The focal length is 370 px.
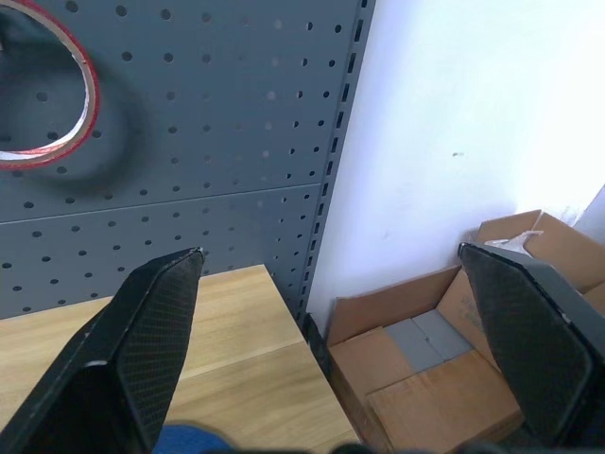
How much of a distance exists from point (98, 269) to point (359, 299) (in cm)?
51.0

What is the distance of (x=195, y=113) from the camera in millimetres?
269

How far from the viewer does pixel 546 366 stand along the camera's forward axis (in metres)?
0.069

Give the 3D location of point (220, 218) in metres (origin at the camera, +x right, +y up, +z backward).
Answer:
(-0.072, 0.007, -0.350)

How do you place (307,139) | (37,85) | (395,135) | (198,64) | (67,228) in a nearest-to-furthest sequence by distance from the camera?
(37,85) → (198,64) → (67,228) → (307,139) → (395,135)

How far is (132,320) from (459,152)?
57.2cm

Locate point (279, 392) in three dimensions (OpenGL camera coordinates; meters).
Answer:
(-0.014, -0.133, -0.297)

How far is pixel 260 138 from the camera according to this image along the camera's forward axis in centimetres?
31.1

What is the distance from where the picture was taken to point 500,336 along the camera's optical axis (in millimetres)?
85

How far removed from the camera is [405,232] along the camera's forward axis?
0.631m

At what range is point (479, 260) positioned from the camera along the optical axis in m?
0.097

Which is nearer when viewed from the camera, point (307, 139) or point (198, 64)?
point (198, 64)

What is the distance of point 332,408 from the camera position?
292 mm

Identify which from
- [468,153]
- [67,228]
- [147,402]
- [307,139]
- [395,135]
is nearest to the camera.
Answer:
[147,402]

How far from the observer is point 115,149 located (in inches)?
10.23

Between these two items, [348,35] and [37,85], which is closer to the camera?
[37,85]

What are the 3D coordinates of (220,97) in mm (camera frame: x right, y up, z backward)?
(-56, 94, -270)

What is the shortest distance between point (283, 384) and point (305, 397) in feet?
0.069

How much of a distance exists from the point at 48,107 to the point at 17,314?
0.194 m

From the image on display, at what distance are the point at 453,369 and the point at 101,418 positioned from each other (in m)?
0.869

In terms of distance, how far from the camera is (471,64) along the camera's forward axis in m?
0.439

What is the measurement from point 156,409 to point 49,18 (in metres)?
0.203

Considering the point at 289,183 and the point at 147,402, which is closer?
the point at 147,402
